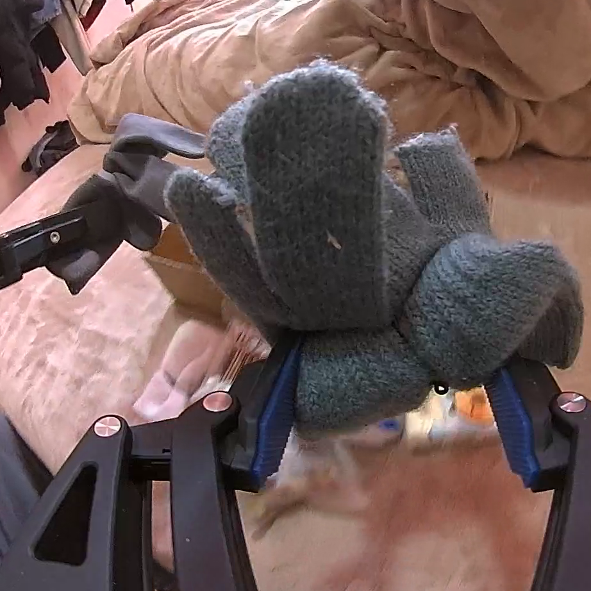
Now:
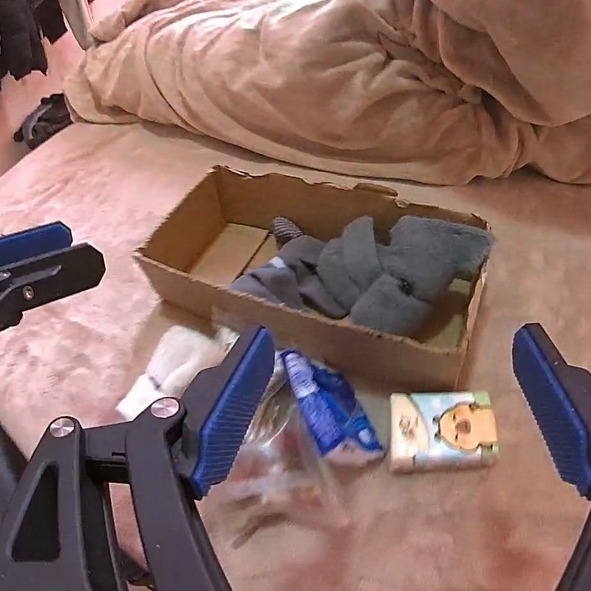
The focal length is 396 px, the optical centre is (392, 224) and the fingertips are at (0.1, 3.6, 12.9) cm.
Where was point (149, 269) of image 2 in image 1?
[161, 270]
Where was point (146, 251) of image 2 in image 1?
[157, 250]
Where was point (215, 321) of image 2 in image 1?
[225, 314]
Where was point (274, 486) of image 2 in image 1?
[289, 471]
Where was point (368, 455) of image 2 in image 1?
[386, 434]
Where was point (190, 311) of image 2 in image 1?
[201, 307]
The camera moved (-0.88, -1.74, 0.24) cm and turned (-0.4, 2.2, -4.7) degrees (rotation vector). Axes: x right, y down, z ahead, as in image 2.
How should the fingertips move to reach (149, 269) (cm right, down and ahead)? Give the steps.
Same point in image 1: (161, 270)
Lens distortion: too large to triangulate
Estimated depth ≈ 25.7 cm
Right of the camera ≈ -18.4 cm
Down from the camera ≈ 3.4 cm
From the fingertips = (right, down, depth) - fingertips = (-18.4, 3.4, 25.7) - (0.1, 3.6, 12.9) = (-18.5, -0.2, 12.8) cm
Is that point where the fingertips would close? no
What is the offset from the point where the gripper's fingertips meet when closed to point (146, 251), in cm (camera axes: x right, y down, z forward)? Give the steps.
Same point in image 1: (157, 250)
Lens distortion: too large to triangulate
Estimated depth ≈ 26.7 cm
Right of the camera ≈ -19.3 cm
Down from the camera ≈ 2.2 cm
From the fingertips = (right, down, depth) - fingertips = (-19.3, 2.2, 26.7) - (0.1, 3.6, 12.9) = (-19.4, -1.4, 13.8) cm
Is that point where the fingertips would close? no
